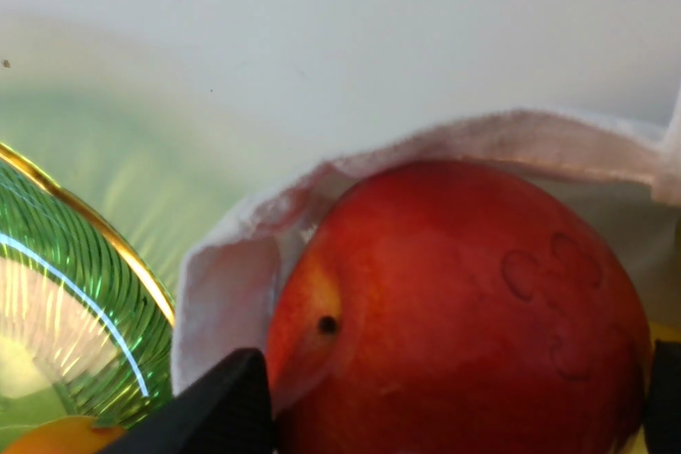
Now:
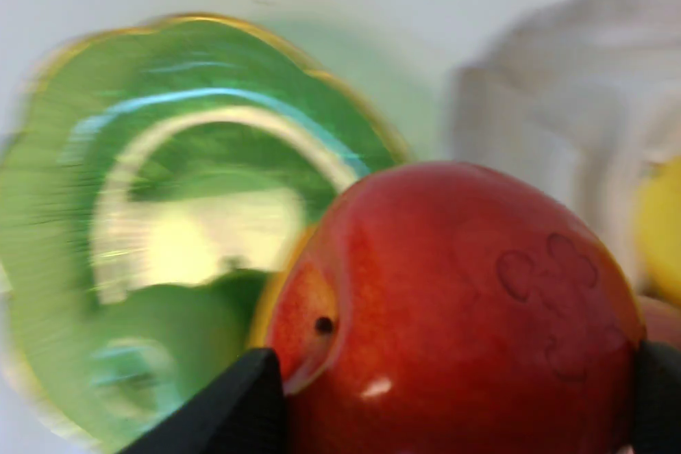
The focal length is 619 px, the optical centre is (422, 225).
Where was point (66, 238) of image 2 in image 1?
out of view
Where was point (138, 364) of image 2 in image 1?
out of view
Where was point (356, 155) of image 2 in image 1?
[101, 312]
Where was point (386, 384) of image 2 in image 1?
moved
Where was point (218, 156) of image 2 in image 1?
out of view
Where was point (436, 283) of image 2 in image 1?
moved
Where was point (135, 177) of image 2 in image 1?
out of view
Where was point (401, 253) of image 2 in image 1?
moved
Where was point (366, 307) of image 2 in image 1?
moved
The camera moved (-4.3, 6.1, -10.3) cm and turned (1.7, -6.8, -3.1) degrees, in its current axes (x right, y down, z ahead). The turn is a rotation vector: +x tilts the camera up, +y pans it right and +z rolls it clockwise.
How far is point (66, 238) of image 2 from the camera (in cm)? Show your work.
Match in image 1: out of view, so can't triangulate
Estimated depth ≈ 32.8 cm
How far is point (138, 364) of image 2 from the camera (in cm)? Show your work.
Match in image 1: out of view, so can't triangulate
Estimated depth ≈ 26.5 cm
